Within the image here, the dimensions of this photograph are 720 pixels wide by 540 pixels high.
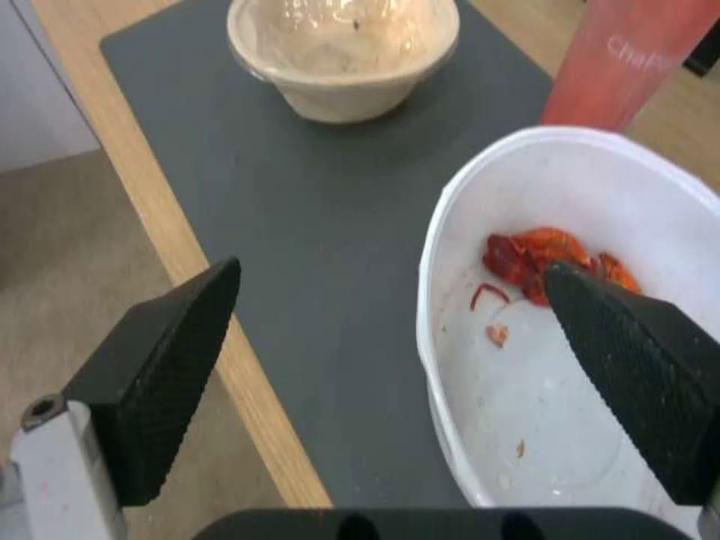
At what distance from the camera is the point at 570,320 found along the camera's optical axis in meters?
0.109

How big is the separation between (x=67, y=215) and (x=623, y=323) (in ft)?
5.081

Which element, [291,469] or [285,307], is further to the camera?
[285,307]

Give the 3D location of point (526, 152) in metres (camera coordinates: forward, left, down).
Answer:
(0.259, -0.117, -0.062)

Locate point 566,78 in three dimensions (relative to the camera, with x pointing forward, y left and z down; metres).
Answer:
(0.278, -0.157, -0.110)

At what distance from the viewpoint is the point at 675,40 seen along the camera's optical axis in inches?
8.68

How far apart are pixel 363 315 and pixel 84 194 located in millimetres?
1366

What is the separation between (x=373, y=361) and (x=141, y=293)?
43.25 inches

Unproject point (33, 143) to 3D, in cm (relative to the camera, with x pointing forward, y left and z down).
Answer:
(116.4, 106.0, -30.3)

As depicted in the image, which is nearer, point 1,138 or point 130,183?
point 130,183

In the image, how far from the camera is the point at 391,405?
10.72 inches

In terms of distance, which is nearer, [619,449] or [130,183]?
[619,449]

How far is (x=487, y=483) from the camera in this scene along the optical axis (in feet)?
0.839

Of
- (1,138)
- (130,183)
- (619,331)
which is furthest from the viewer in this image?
(1,138)

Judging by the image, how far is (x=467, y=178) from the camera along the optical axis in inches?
9.59

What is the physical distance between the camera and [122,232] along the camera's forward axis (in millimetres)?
1205

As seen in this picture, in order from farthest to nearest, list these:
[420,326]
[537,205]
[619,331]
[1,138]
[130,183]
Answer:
[1,138] > [130,183] > [537,205] > [420,326] > [619,331]

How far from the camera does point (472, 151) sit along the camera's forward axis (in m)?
0.368

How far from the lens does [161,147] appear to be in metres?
0.357

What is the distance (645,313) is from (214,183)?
1.101 ft

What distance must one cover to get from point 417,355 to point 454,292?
5.3 centimetres

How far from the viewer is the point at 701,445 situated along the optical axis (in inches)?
2.80

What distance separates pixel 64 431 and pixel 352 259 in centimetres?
26.0
